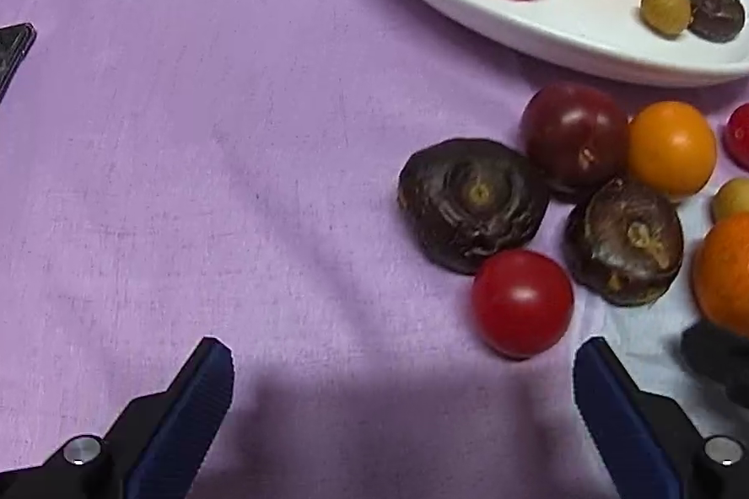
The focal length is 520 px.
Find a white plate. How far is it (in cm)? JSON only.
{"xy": [599, 24], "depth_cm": 23.4}
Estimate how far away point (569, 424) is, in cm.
13.8
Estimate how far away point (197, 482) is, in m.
0.122
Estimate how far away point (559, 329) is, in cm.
13.7
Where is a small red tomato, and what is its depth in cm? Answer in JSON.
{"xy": [524, 290], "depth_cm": 13.5}
